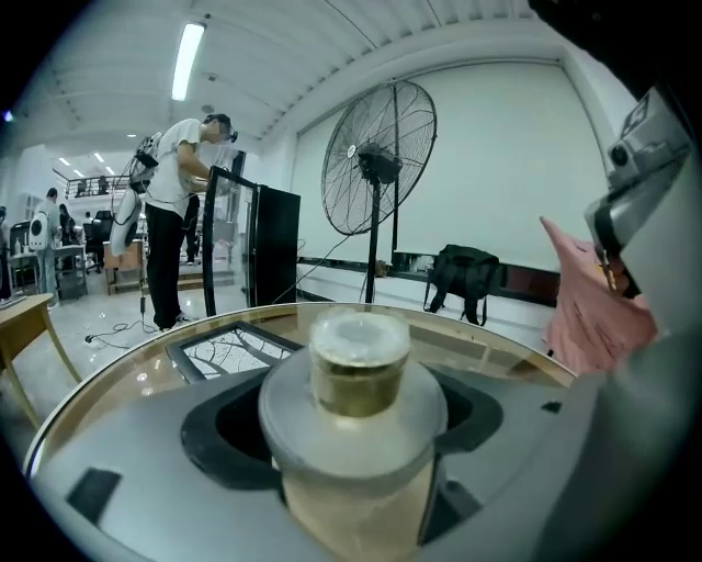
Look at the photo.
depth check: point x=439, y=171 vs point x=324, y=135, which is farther point x=324, y=135
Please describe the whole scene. A gripper in the foreground has a pale, round-topped object with a yellowish band between its jaws, above a round glass table with a dark-framed item on it. Behind it are a large black standing fan, a black backpack against a pale wall, and a person in a white shirt leaning over a black cabinet with its door open. More people and desks can be seen in the room at the left, and something pink is at the right.
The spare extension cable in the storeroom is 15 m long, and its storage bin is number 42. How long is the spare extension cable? 15 m
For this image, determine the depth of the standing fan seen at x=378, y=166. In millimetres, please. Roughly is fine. 694
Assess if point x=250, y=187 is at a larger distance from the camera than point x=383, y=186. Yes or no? Yes.
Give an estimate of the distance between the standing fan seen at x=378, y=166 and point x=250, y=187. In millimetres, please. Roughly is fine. 896
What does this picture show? It shows a fisheye view from a gripper over a round glass table, in a bright room with a standing fan and a person working at a black cabinet.
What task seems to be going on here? The gripper seems to be handling a pale, round-topped object over a glass table.
